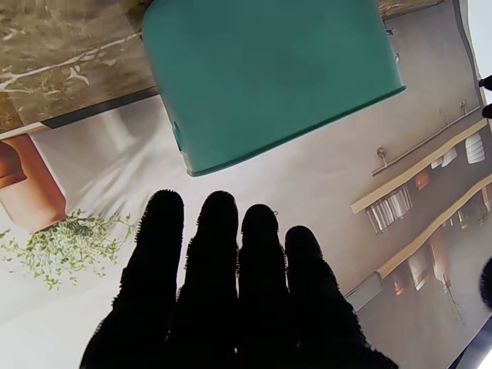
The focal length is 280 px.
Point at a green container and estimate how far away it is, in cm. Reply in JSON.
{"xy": [269, 65], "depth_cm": 23.3}
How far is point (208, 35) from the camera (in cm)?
22.1
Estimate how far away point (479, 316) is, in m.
1.020
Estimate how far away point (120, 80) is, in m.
0.384
